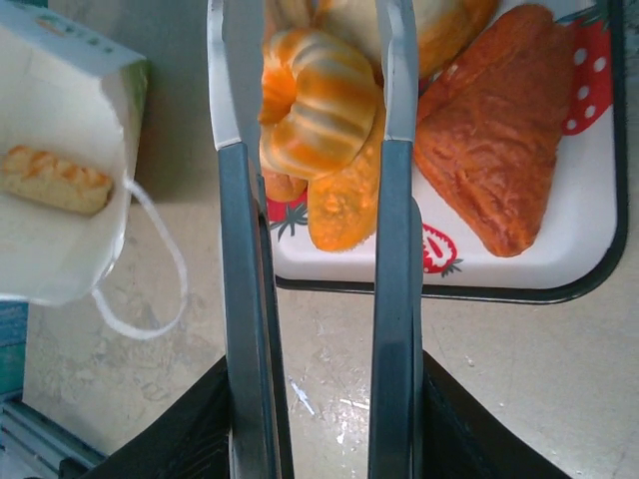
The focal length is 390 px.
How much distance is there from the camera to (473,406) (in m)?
0.07

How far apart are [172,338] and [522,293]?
0.35m

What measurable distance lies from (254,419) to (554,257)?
0.712 feet

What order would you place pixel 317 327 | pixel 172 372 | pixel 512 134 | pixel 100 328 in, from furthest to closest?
pixel 100 328 > pixel 172 372 > pixel 317 327 > pixel 512 134

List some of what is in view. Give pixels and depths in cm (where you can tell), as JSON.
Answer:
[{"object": "fake bread roll", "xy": [54, 181]}, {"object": "tray", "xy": [599, 230], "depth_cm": 21.3}]

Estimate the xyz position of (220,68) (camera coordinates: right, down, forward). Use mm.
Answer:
(-24, -41, 93)

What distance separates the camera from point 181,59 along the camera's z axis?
0.43 m

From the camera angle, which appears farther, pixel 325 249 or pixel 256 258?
pixel 325 249

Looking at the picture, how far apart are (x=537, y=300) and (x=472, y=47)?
0.16 metres

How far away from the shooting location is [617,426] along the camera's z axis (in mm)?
215

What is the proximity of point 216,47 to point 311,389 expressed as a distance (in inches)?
11.35

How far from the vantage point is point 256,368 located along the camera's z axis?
8.0cm

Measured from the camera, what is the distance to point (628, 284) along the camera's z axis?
214mm

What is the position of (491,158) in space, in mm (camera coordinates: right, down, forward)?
(94, -43, 212)

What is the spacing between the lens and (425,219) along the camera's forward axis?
0.27 metres

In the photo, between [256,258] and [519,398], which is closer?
[256,258]

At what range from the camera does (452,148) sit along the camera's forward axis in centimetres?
22.3

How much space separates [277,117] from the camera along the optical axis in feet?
0.79
